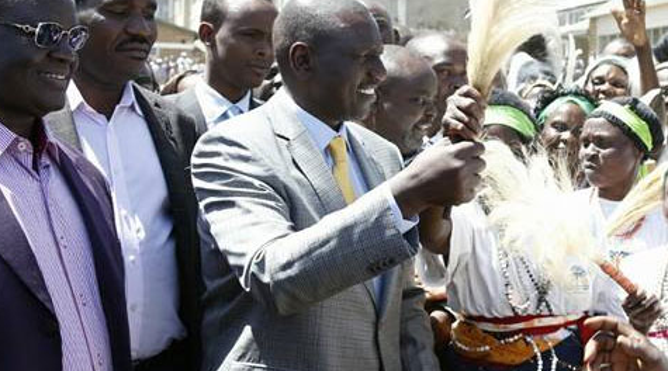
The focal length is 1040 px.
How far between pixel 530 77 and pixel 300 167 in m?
6.36

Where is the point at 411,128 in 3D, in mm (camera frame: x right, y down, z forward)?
(339, -249, 4546)

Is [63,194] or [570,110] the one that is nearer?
[63,194]

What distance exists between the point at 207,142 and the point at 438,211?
70 centimetres

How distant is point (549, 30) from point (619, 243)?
1.96 meters

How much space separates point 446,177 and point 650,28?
26.0 metres

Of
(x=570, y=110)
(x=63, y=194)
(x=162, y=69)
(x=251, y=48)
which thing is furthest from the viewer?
(x=162, y=69)

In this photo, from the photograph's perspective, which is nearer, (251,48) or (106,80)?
(106,80)

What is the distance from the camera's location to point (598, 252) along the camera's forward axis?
340 cm

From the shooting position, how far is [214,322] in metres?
2.97

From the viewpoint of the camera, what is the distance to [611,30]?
23.9 meters

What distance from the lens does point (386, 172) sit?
10.3 ft

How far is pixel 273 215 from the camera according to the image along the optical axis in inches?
106

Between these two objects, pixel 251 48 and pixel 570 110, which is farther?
pixel 570 110

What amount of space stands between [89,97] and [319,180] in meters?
0.89

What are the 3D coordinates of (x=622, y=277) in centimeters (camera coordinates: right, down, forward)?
(83, 27, 299)

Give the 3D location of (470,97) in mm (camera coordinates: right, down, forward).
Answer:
(330, -213, 2510)

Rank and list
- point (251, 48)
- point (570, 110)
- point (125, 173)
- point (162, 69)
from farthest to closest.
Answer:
point (162, 69)
point (570, 110)
point (251, 48)
point (125, 173)

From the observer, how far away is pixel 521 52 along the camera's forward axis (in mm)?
9349

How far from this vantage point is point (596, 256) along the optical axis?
3.32 meters

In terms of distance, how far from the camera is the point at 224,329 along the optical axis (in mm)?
2935

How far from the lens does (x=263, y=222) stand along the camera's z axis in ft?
8.72

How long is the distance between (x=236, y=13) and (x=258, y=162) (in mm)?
1836
